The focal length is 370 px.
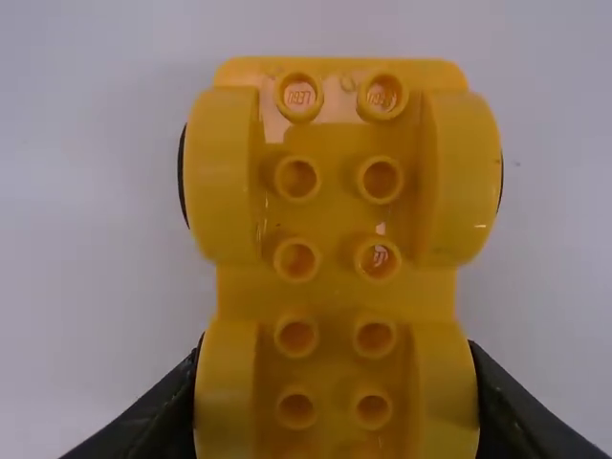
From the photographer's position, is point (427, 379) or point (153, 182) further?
point (153, 182)

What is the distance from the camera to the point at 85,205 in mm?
121

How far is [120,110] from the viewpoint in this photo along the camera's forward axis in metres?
0.11

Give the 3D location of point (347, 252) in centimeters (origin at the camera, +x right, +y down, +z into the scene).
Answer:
(0.7, 0.4, 7.9)

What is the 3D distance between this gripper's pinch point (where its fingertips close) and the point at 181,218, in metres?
0.06

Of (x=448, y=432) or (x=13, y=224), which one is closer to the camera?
(x=448, y=432)

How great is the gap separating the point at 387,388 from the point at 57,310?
117 mm

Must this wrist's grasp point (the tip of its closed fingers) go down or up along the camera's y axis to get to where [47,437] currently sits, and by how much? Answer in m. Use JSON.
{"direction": "down", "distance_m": 0.044}

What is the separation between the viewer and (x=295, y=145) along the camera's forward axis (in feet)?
0.25

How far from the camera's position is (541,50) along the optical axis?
0.317 feet

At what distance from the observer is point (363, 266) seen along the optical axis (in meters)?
0.08

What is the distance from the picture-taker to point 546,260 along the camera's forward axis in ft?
0.35

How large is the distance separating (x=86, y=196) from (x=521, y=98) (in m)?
0.13

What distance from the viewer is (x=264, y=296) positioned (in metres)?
0.08

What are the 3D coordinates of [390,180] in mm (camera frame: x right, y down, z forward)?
(15, -11, 75)

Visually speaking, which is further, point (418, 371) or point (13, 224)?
point (13, 224)

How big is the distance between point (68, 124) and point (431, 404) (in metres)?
0.13

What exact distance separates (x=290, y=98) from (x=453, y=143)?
33mm

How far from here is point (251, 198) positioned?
7.0 cm

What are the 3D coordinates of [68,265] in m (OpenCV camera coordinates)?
(-0.084, 0.011, 0.126)

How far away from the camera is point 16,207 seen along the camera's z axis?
0.405ft

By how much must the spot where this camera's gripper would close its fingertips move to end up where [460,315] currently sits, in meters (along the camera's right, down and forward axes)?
(0.044, -0.010, 0.018)

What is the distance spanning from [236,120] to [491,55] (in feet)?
0.24

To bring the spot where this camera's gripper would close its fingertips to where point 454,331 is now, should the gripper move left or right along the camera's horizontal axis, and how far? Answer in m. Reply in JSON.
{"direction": "right", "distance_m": 0.030}

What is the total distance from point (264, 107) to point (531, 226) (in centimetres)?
8.1
